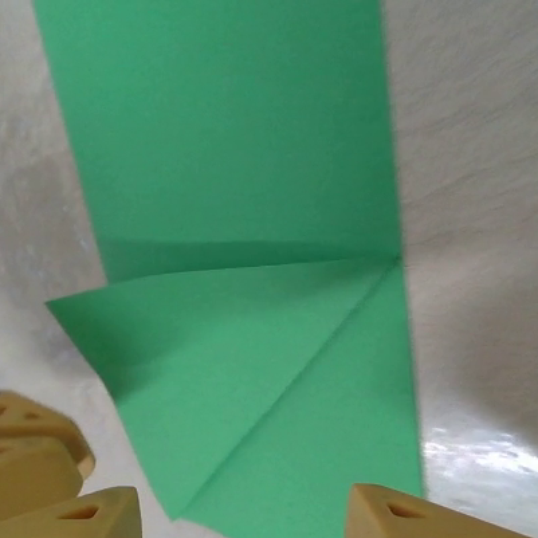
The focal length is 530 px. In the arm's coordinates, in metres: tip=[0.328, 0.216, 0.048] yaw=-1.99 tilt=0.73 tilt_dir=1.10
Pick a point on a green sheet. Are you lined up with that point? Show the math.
Green sheet: pixel (246, 332)
Where the gripper would land if lowered straight down: (357, 416)
Error right in the image: about -0.033 m
Error up in the image: about 0.012 m
Image right, in the arm's axes = (cos(yaw), sin(yaw)) = (cos(-1.99), sin(-1.99)) = (-0.407, -0.913)
Image up, in the arm's axes = (-sin(yaw), cos(yaw)) = (0.913, -0.407)
Move = error right * image right + error up * image up = -0.033 * (-0.407, -0.913) + 0.012 * (0.913, -0.407) = (0.024, 0.025) m
New position = tip + move = (0.328, 0.216) + (0.024, 0.025) = (0.352, 0.241) m
Distance to move = sqrt(0.024^2 + 0.025^2) = 0.035 m
Lined up (within 0.02 m)? 0.035 >= 0.02, so no
